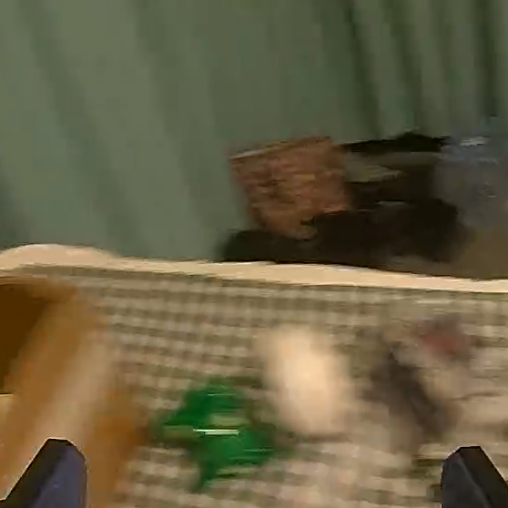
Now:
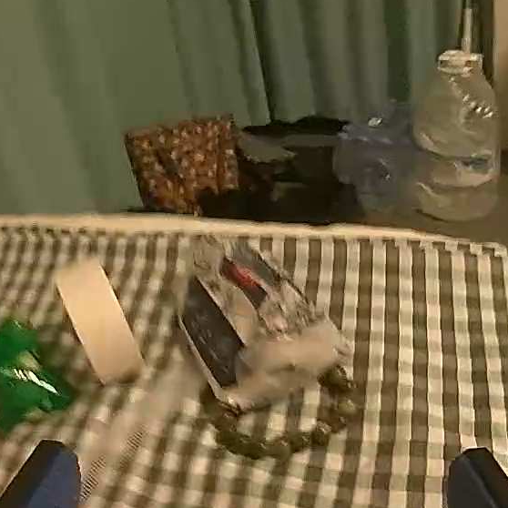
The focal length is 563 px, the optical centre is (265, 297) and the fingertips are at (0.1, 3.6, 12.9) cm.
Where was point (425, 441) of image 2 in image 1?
out of view
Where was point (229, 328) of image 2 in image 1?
[423, 386]
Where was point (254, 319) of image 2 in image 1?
[449, 378]
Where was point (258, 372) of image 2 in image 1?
[451, 428]
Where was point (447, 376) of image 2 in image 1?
out of view
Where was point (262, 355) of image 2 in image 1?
[459, 413]
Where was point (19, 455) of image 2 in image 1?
[216, 506]
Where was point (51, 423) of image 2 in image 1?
[247, 478]
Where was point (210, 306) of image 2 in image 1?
[405, 366]
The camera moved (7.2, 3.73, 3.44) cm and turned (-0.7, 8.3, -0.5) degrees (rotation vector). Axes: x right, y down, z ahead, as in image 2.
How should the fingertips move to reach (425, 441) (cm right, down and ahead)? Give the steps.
Same point in image 1: out of view, so can't triangulate
Depth by eye ~ 29.4 cm
Right of the camera ~ 8.8 cm
Down from the camera ~ 7.9 cm
From the fingertips = (right, down, depth) - fingertips = (8.8, 7.9, 29.4) - (0.1, 3.6, 12.9) = (8.7, 4.3, 16.5) cm
Between the fingers? no
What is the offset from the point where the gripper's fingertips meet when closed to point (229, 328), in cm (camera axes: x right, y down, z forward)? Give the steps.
Same point in image 1: (423, 386)
Lens distortion: small
With the camera's turn undone = (423, 386) rotated by (0.7, -8.3, 0.5) degrees = (337, 377)
Shift in x = 337 - 229 = 108 px
Pixels from centre = 337 - 265 = 72 px
Depth = (focal length * move right - pixels from centre * move ahead) / shift = (563 * 7.2 - 72 * 3.44) / 108 = (4053.6 - 247.68) / 108 = 3805.92 / 108 = 35.2 cm
Right of the camera = (x - centre x) * depth / focal length = (229 - 265) * 35.2 / 563 = -2.3 cm
Down from the camera = (y - centre y) * depth / focal length = (328 - 297) * 35.2 / 563 = 1.9 cm
From the fingertips = (right, down, depth) - fingertips = (-2.3, 1.9, 35.2) - (0.1, 3.6, 12.9) = (-2.4, -1.7, 22.3) cm
Between the fingers? no
